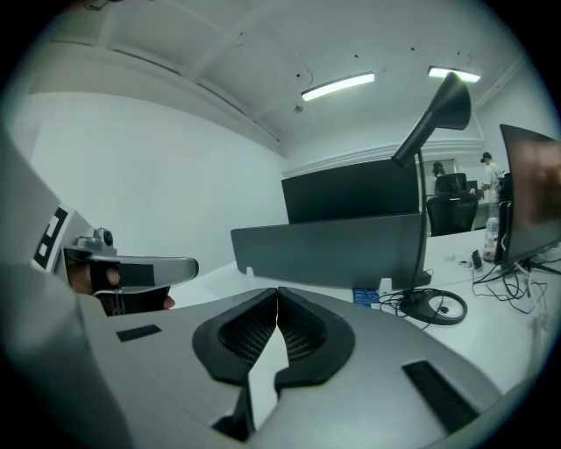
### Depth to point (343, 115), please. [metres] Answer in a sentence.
The estimated depth of point (343, 115) from the camera is 2.523 metres.

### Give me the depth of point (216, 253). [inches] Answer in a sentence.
Seen from the camera, point (216, 253) lies at a depth of 59.3 inches.

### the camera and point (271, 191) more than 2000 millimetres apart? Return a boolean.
true

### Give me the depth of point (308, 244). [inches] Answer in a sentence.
The z-distance from the camera to point (308, 244) is 18.2 inches.

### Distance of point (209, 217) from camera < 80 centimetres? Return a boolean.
false

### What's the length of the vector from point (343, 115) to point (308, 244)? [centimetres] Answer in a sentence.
The direct distance between point (343, 115) and point (308, 244) works out to 366.8 centimetres.

